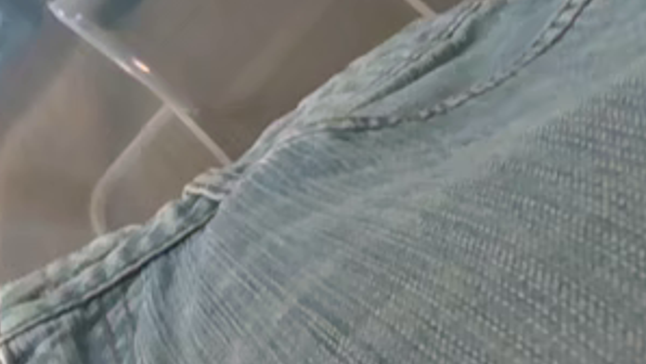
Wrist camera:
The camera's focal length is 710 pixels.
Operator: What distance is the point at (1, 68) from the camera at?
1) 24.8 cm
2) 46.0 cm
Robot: 1
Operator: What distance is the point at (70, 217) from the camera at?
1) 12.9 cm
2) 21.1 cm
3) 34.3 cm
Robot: 3
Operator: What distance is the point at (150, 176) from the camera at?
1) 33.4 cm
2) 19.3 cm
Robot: 1
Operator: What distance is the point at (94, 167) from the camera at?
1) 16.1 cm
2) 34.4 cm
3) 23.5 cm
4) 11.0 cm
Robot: 2
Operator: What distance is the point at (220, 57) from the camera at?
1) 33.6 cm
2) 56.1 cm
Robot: 1
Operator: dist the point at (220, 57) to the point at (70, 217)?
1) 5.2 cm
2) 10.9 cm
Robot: 2
